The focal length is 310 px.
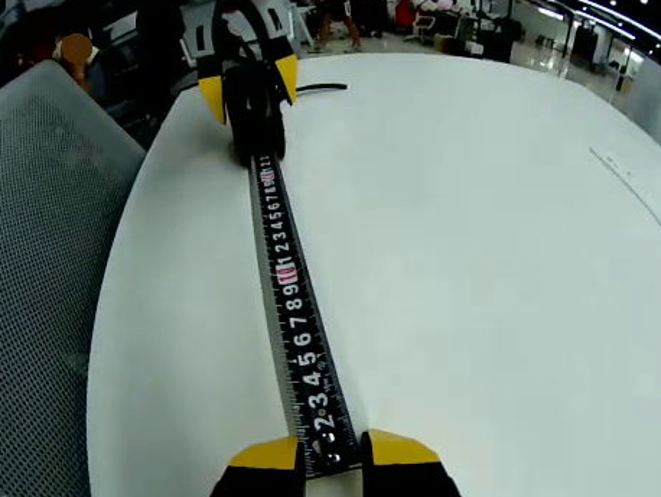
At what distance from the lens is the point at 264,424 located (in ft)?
0.400

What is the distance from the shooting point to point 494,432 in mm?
110

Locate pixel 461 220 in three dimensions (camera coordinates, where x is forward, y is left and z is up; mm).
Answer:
(204, -92, 22)

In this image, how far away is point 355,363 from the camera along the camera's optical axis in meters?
0.141

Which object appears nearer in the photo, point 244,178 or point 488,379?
point 488,379

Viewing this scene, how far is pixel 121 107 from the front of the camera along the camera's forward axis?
0.910 metres

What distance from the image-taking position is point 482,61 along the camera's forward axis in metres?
0.604

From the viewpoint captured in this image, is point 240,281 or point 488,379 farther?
point 240,281

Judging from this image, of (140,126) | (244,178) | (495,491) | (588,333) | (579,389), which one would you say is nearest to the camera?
(495,491)

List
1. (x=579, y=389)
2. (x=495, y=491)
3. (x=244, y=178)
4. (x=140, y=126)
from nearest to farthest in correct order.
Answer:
(x=495, y=491), (x=579, y=389), (x=244, y=178), (x=140, y=126)

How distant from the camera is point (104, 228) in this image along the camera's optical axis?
24.7 centimetres

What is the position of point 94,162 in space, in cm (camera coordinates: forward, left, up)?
(25.2, 25.5, 10.5)

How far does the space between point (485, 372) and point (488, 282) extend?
0.058m

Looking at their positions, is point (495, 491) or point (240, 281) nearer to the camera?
point (495, 491)

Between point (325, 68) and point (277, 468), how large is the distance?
0.573 m

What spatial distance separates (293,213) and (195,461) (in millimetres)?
169

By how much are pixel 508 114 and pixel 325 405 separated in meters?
0.433

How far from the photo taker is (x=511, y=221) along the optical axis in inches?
7.97

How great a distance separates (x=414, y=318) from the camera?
15.5 centimetres

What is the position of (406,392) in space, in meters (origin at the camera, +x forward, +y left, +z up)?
(0.129, -0.036, -0.067)

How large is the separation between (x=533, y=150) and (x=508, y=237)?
173mm

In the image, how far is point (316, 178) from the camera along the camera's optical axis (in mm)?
243

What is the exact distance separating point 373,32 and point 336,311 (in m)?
5.234
